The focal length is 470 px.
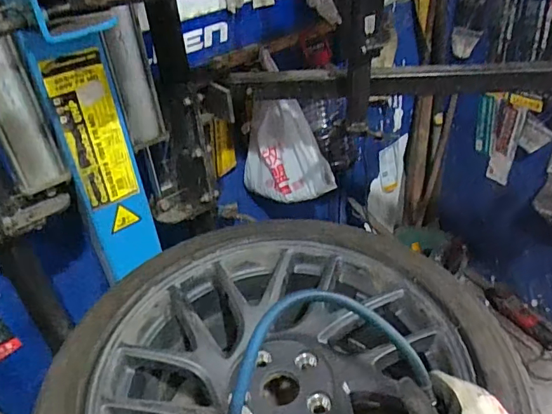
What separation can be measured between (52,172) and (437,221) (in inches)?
57.15

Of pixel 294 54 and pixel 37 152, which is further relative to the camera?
pixel 294 54

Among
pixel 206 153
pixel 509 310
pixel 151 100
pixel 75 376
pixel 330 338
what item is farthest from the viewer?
pixel 509 310

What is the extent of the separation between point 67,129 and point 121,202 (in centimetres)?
19.5

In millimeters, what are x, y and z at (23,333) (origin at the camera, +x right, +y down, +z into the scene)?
(-618, 310, 1159)

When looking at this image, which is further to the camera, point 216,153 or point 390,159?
point 390,159

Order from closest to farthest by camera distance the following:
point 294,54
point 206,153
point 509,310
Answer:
point 206,153 → point 294,54 → point 509,310

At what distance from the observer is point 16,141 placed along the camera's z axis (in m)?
0.799

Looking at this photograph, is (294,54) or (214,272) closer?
(214,272)

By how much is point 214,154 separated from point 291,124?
218 millimetres

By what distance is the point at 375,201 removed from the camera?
1.795 m

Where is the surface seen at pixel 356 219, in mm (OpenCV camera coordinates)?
(286, 44, 1682)

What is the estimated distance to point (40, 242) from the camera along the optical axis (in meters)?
1.103

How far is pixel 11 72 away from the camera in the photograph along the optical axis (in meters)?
0.745

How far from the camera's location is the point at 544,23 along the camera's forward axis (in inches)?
51.26

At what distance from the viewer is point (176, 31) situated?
90.4 cm

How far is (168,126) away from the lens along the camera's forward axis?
39.22 inches

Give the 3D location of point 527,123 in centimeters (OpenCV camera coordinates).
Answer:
(77.7, -25.8, 146.4)

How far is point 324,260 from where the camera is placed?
30.91 inches

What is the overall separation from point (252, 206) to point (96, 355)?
2.626 feet

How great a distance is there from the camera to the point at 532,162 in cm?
150.5

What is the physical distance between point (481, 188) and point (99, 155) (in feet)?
4.416

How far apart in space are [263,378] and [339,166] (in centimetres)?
82.1
